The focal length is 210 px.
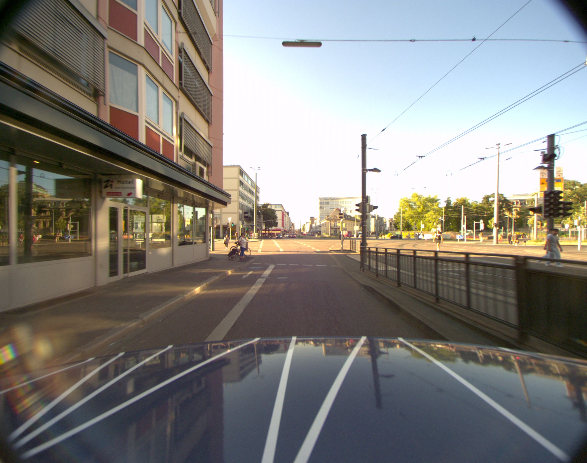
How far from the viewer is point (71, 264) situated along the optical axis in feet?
16.7

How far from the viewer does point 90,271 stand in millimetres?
5239

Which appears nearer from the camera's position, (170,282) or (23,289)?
(23,289)

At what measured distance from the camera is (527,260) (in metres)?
13.9

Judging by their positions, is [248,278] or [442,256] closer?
[248,278]

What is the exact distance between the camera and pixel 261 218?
59.9 metres

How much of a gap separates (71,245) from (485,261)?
725 inches

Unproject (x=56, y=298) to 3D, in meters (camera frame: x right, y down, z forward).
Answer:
(-5.23, 1.42, 4.53)

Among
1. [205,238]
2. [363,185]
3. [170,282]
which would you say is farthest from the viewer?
[205,238]

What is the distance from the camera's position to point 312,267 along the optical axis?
1017 centimetres

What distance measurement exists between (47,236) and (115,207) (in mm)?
1525

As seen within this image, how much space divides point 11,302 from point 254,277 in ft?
18.8

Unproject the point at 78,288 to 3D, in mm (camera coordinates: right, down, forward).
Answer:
(-5209, 1326, 4976)

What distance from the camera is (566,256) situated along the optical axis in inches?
656

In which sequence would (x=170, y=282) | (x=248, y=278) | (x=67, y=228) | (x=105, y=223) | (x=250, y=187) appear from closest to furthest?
(x=67, y=228) < (x=105, y=223) < (x=170, y=282) < (x=248, y=278) < (x=250, y=187)

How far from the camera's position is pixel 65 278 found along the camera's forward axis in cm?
470

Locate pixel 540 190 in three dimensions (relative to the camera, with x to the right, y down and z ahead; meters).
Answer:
(21.44, -3.79, 17.98)

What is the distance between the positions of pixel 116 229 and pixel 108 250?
2.18 feet

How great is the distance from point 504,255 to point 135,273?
25.6 metres

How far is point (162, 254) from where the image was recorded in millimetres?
8058

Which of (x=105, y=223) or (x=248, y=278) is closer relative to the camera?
(x=105, y=223)

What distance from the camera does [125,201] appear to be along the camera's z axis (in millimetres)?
5279

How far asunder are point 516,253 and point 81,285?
99.9 ft
